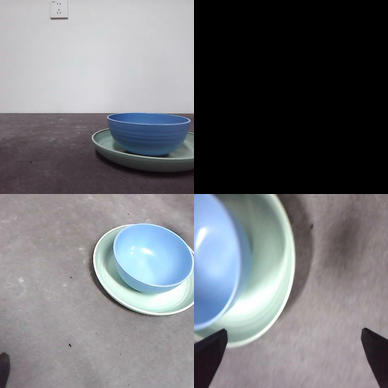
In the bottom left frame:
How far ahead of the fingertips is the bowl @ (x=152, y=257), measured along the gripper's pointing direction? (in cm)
39 centimeters.
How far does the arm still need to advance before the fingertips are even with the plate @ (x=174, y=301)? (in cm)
32 centimeters.
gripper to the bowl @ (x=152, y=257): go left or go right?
Right.
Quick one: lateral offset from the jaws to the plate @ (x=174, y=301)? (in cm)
11 centimeters right.
